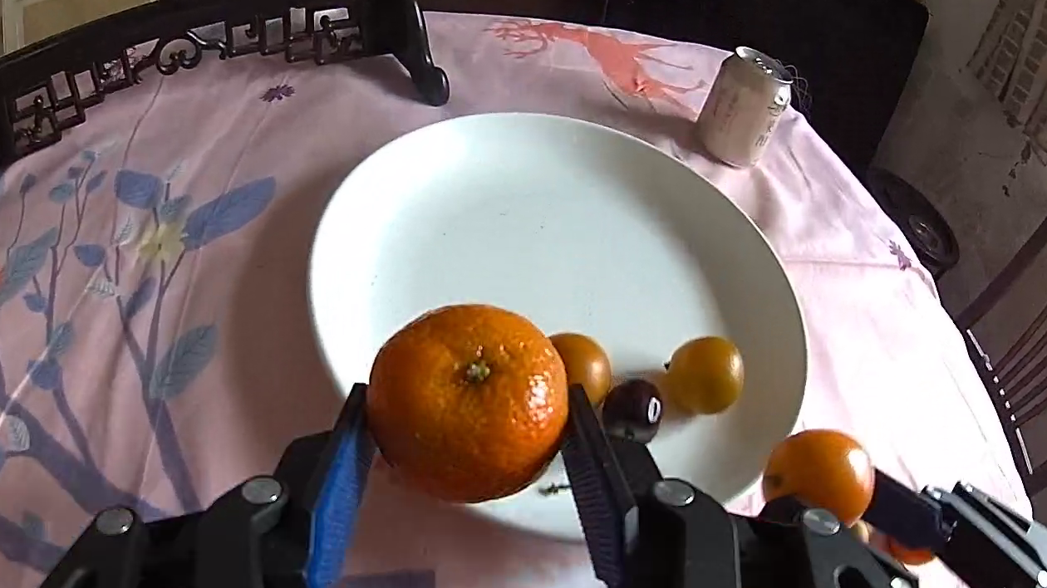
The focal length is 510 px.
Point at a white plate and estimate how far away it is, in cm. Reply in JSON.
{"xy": [549, 203], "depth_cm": 30.5}
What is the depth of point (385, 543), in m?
0.173
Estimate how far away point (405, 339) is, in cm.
10.7
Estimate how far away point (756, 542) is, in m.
0.066
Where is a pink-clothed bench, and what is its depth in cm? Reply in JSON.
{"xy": [134, 278], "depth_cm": 23.4}
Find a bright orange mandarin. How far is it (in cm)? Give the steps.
Position in the image: (468, 400)
Endpoints: (366, 403), (568, 403)
Span in pixels = 568 - 366 = 202 px
Actual span ≈ 4.2 cm
Depth = focal length * actual span / span in pixels = 510 * 4.2 / 202 = 10.6 cm
